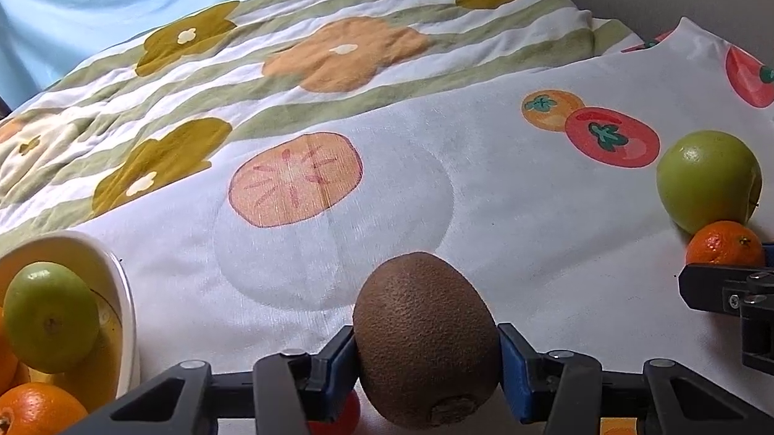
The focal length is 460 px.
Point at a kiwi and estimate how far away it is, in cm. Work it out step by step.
Position in the image: (424, 341)
Edges: (357, 349), (497, 329)
Apparent size = √((497 - 357)² + (349 - 329)²) = 141 px
True size ≈ 4.3 cm
Distance from the camera = focal length · true size / apparent size = 460 · 4.3 / 141 = 14.0 cm
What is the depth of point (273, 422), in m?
0.075
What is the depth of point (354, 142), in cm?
27.9
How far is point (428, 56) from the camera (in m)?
0.729
